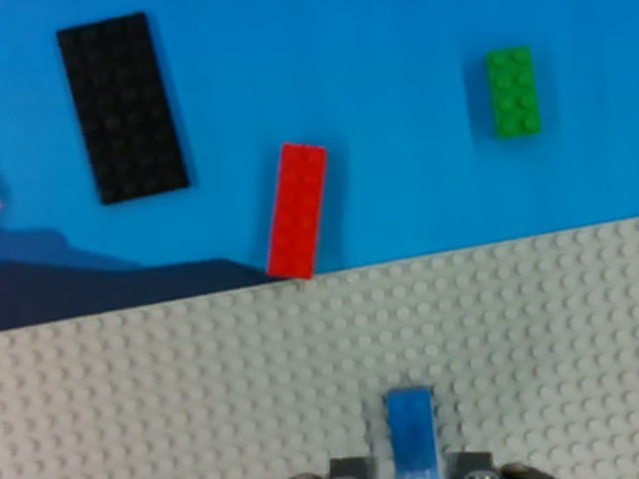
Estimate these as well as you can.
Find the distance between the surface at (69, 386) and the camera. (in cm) 30.4 centimetres
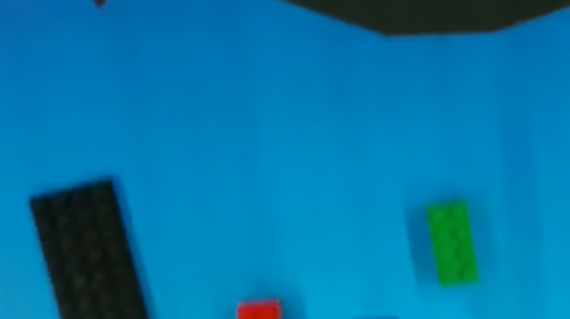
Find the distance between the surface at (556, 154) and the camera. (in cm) 31.4 centimetres
